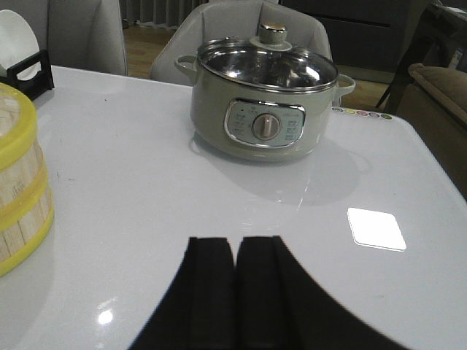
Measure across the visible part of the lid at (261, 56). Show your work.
Real span ~ 23.2 cm
Edges: (198, 52), (331, 61)
Span in pixels = sqrt((331 - 198)**2 + (61 - 52)**2) = 133 px
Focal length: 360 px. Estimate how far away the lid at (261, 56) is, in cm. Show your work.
Depth = focal length * real span / span in pixels = 360 * 23.2 / 133 = 62.8 cm
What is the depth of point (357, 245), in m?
0.473
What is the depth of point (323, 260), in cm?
44.1
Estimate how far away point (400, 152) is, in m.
0.704
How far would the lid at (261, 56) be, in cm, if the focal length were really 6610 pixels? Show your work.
Depth = focal length * real span / span in pixels = 6610 * 23.2 / 133 = 1153.0 cm
